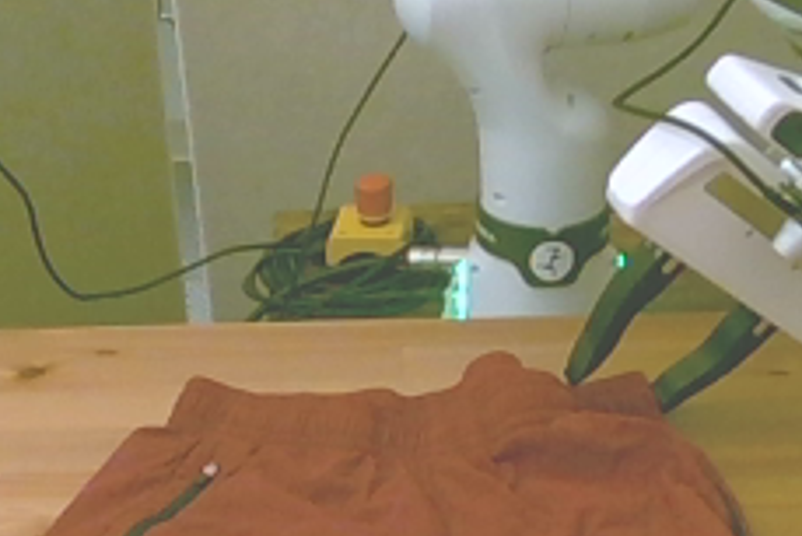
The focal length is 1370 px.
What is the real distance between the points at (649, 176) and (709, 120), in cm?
4.2
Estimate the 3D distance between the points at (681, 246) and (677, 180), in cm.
4.6
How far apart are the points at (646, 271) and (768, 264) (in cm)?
7.4
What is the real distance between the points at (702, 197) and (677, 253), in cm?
4.1
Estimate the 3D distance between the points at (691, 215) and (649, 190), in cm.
3.5
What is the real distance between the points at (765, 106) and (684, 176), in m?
0.054
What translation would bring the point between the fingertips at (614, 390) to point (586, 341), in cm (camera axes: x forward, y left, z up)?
-3.1, 2.3, 2.9
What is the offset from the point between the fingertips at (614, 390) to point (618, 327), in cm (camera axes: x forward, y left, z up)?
-4.4, 0.7, 3.6
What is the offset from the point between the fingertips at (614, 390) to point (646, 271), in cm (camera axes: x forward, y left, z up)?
-6.4, -0.5, 6.7
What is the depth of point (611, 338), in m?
0.811
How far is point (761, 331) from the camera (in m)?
0.836
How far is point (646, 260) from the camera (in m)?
0.787
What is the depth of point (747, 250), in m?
0.786
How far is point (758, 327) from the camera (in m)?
0.834
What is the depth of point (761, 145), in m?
0.735
